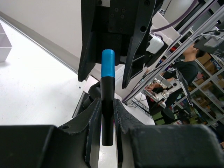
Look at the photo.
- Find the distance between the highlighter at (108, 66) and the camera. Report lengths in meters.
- 0.149 meters
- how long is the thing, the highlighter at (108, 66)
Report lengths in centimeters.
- 10.3 centimeters
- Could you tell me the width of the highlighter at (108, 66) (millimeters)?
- 13 millimeters
